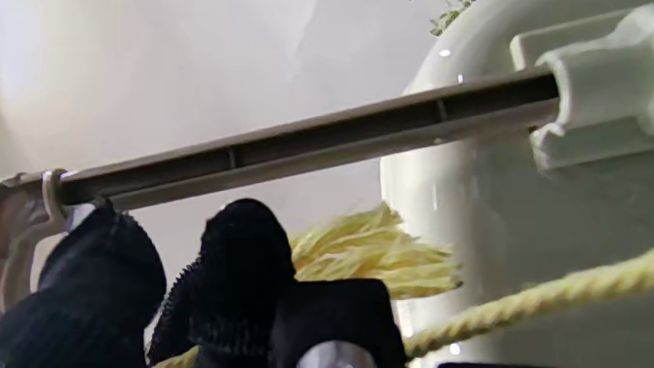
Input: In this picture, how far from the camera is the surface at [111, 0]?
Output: 391 millimeters.
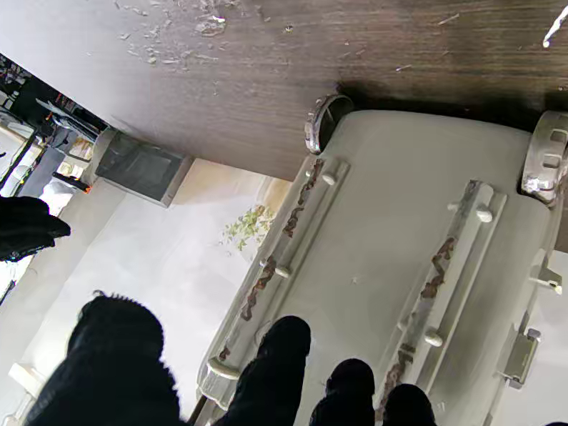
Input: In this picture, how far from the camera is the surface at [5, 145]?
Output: 3992 millimeters.
